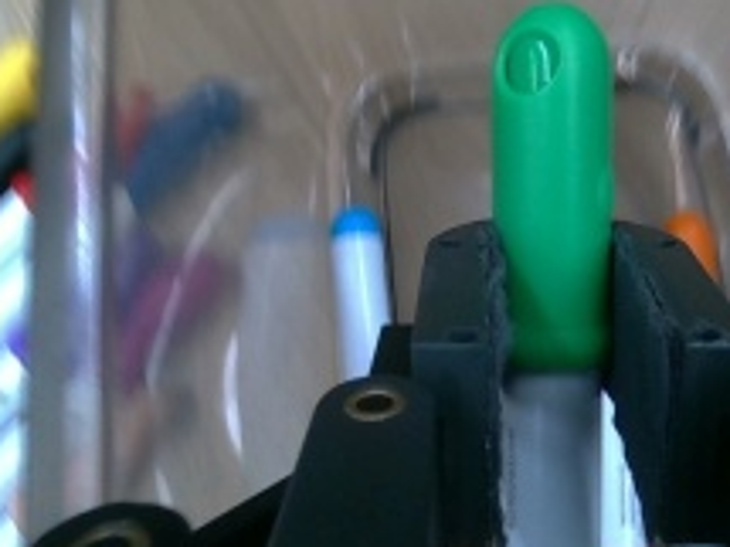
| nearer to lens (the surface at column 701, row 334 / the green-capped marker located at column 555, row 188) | The surface at column 701, row 334. |
